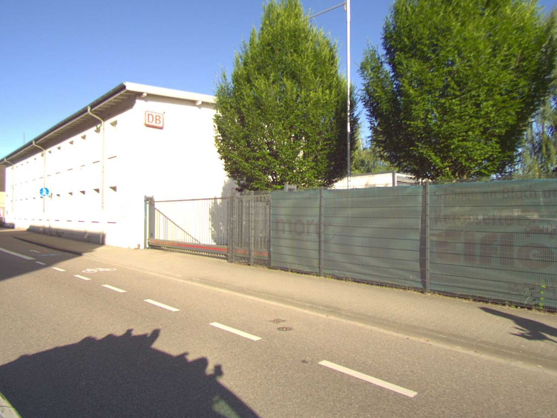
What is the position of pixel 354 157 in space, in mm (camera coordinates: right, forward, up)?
(2288, 10942, 1491)

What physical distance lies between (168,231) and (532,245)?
14032 millimetres

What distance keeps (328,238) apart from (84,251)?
1179cm

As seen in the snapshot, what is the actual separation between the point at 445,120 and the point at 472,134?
1.89 feet

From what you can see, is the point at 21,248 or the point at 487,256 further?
the point at 21,248

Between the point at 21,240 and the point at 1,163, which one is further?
the point at 1,163

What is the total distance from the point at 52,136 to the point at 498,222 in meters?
25.7

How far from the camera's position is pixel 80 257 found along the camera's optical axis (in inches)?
568

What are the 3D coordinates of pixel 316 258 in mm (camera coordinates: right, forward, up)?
(912, 8705, -1136)

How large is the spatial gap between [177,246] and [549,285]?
37.0ft

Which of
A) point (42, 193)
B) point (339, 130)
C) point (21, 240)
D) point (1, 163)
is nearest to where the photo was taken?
point (339, 130)

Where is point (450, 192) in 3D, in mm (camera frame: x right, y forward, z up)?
(3082, 6575, 287)

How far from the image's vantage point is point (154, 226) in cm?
1606

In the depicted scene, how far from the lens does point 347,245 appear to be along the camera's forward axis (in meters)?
8.13

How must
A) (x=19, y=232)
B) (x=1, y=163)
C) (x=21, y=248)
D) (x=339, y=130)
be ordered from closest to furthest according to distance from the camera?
(x=339, y=130), (x=21, y=248), (x=19, y=232), (x=1, y=163)

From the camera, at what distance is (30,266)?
37.1ft

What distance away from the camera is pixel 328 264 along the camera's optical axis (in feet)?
28.0

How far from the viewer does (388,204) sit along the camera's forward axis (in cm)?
744

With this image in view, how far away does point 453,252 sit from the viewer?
6575 millimetres

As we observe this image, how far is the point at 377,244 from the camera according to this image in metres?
7.61

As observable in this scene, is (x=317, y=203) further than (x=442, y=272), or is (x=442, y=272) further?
(x=317, y=203)

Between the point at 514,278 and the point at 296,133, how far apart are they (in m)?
6.55

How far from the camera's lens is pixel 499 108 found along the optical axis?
6.63 m
